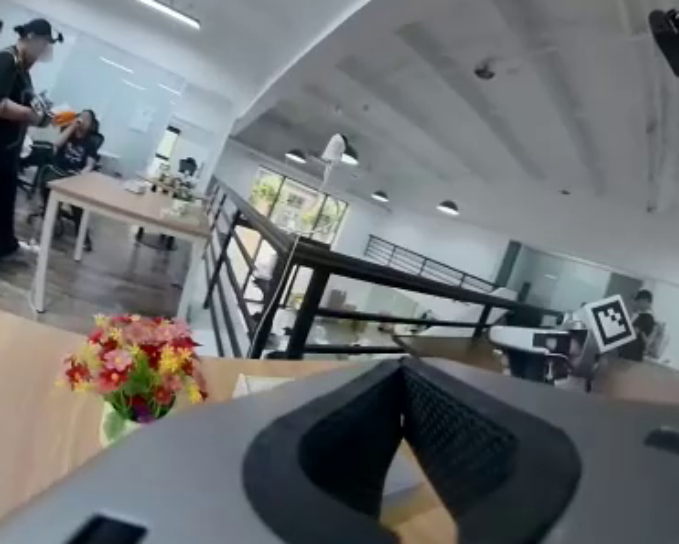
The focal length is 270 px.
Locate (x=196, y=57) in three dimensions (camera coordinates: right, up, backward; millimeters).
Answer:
(-2599, 3436, -3637)

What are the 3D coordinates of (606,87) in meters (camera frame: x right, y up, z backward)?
(2.812, 1.884, -1.634)

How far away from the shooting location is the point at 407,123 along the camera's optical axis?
4743 millimetres

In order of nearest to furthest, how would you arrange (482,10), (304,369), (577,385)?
1. (577,385)
2. (304,369)
3. (482,10)

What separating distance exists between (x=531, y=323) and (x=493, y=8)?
300.9 centimetres

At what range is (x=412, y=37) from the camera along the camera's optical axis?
251.5 cm

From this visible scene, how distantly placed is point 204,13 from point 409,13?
14.838 ft

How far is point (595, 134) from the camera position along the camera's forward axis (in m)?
2.436

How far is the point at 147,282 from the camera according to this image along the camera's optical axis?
2.287m

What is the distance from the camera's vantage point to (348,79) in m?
3.961

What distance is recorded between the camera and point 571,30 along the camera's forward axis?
129.8 cm

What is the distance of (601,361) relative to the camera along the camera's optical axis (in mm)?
246

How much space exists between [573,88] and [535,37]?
0.888 meters

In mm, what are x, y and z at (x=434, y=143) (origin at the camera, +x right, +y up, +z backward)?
(1975, 2698, -5129)

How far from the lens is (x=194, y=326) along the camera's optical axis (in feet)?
6.121

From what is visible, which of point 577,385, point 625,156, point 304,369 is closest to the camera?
point 577,385

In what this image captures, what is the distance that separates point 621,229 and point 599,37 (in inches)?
162.12

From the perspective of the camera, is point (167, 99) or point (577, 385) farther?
point (167, 99)

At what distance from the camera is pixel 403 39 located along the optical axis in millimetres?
2572

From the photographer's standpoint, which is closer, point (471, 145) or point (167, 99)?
point (167, 99)

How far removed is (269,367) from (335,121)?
6.396 metres

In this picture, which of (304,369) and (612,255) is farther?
(612,255)

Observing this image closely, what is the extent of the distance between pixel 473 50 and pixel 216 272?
353.5cm
